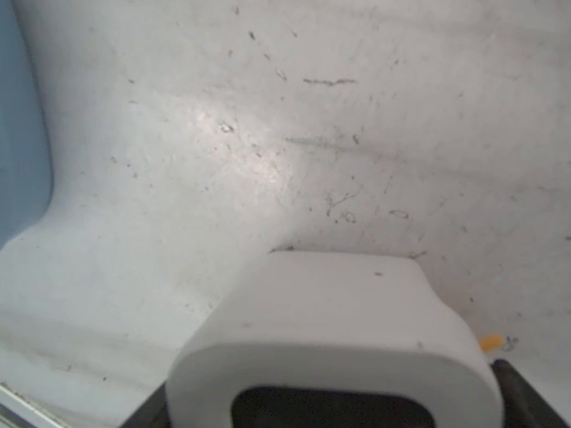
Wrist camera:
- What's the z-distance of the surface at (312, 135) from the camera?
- 0.094m.
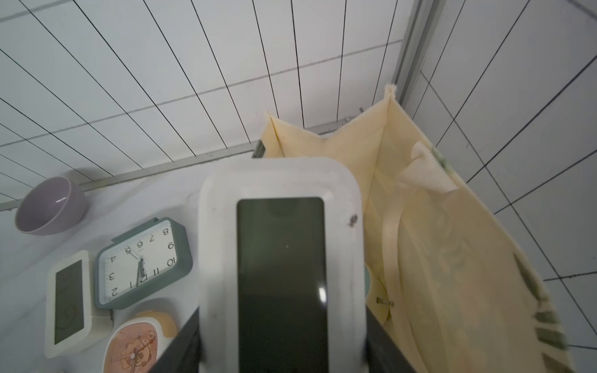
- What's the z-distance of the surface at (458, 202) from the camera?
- 0.145m.
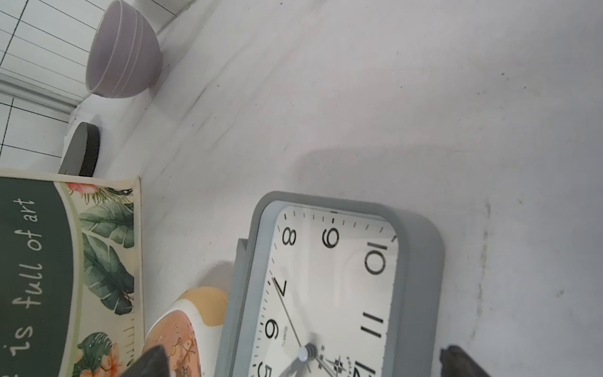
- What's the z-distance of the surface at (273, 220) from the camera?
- 0.191m.
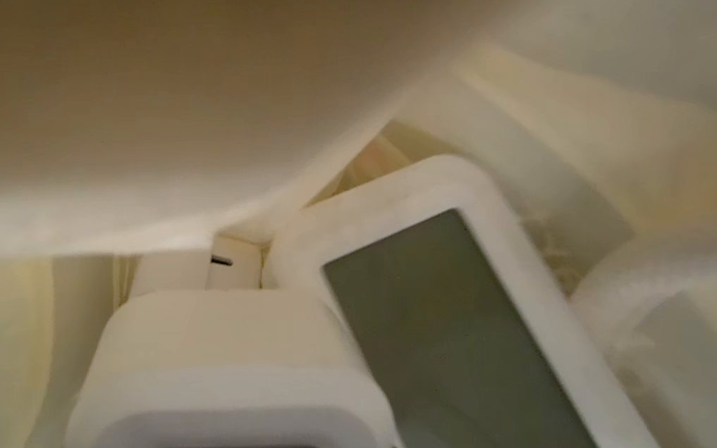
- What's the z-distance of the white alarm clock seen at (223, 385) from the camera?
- 0.073m.
